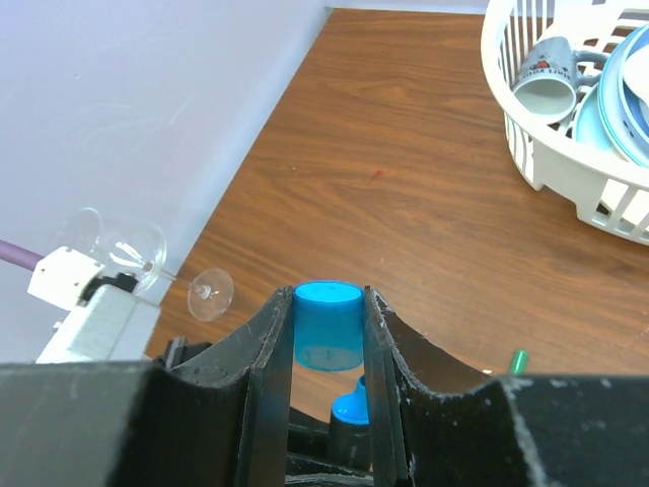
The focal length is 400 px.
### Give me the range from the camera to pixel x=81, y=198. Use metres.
0.501

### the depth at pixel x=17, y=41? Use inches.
15.8

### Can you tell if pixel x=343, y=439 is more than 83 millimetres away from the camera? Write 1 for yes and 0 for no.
1

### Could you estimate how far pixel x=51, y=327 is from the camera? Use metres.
0.526

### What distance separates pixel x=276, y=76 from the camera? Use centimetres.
68.7

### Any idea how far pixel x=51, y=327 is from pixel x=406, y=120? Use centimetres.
56.0

